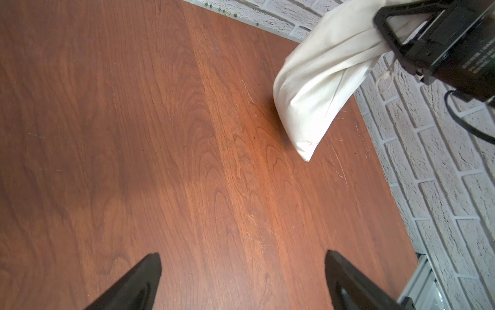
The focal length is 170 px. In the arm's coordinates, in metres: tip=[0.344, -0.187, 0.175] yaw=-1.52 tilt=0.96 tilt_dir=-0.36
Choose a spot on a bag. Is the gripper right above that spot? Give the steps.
Bag: at (323, 71)
Going straight down, the gripper lands at: (182, 244)
Error right in the picture ≈ 0.157 m
Error up in the picture ≈ 0.230 m
Picture right, in the arm's axes = (cos(yaw), sin(yaw)) = (cos(-1.52), sin(-1.52)) = (0.051, -0.999)
Picture up, in the arm's axes = (-sin(yaw), cos(yaw)) = (0.999, 0.051)
Move = error right * picture right + error up * picture up = 0.157 * (0.051, -0.999) + 0.230 * (0.999, 0.051) = (0.238, -0.145) m
Goal = tip + move = (0.344, -0.187) + (0.238, -0.145) = (0.582, -0.332) m
Distance to move = sqrt(0.238^2 + (-0.145)^2) = 0.279 m
Lined up (within 0.02 m)? 0.279 >= 0.02, so no
